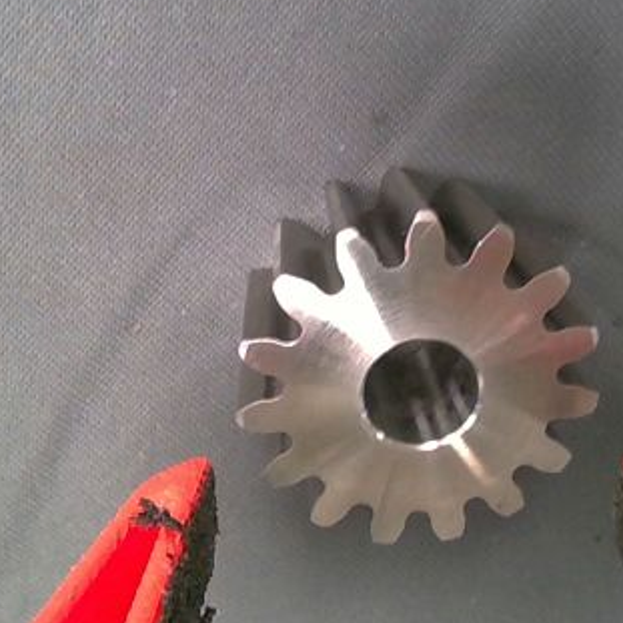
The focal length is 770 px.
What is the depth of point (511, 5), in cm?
11.3
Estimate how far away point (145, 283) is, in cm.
12.2
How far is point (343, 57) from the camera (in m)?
0.114
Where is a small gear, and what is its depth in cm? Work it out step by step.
Location: (387, 437)
Edges: (372, 510), (478, 199)
Span in the image = sqrt((478 - 372)**2 + (510 - 199)**2) = 329 px
True span ~ 4.4 cm
Distance from the camera = focal length * true span / span in the image = 770 * 4.4 / 329 = 10.3 cm
